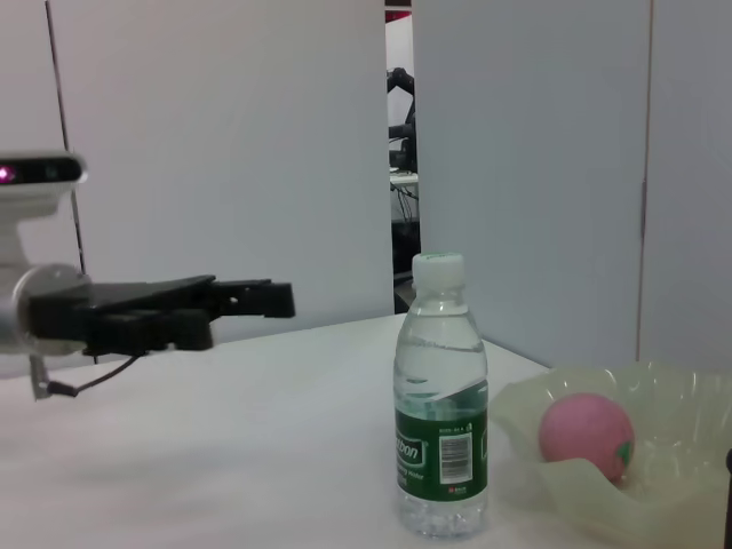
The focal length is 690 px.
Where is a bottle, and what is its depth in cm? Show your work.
Pixel: (440, 400)
Edge pixels: (394, 396), (487, 396)
Size in pixels = 487 - 394 = 93 px
Actual size ≈ 5.7 cm
Depth = focal length * actual size / size in pixels = 690 * 5.7 / 93 = 42.3 cm
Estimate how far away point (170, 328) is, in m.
0.400
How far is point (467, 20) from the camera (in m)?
0.773
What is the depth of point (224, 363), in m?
0.787
